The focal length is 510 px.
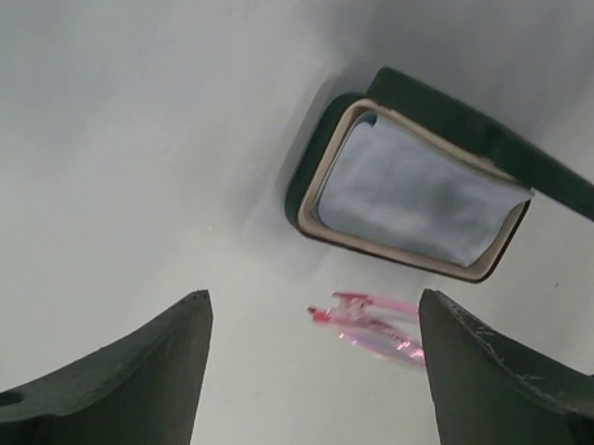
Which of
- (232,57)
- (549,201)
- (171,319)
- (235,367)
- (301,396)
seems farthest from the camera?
(549,201)

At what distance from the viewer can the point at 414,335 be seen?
330 millimetres

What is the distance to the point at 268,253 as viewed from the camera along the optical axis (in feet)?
0.80

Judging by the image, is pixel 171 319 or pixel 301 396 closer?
pixel 171 319

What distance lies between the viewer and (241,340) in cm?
26.0

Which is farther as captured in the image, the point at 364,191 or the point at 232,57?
the point at 364,191

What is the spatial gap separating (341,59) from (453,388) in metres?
0.15

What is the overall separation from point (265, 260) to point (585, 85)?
0.23 metres

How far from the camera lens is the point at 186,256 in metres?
0.22

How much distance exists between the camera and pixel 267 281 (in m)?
0.25

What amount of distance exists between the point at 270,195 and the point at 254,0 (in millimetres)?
82

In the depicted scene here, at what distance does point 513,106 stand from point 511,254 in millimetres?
111

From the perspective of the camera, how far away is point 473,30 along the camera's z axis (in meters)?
0.25

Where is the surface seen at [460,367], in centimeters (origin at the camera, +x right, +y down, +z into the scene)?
(3.4, 3.1, 10.5)

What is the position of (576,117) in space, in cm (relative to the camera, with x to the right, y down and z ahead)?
(18.1, -6.8, 32.0)

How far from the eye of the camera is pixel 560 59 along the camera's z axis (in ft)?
0.95

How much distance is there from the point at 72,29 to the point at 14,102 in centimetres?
3.0

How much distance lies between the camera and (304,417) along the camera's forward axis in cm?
31.2

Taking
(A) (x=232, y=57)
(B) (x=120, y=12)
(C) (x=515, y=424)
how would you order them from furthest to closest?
(A) (x=232, y=57) → (B) (x=120, y=12) → (C) (x=515, y=424)

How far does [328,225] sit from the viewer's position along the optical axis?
24.8cm

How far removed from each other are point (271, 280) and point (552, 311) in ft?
0.93

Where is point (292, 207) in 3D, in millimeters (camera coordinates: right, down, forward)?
(-2, -7, 232)

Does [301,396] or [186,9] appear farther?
[301,396]
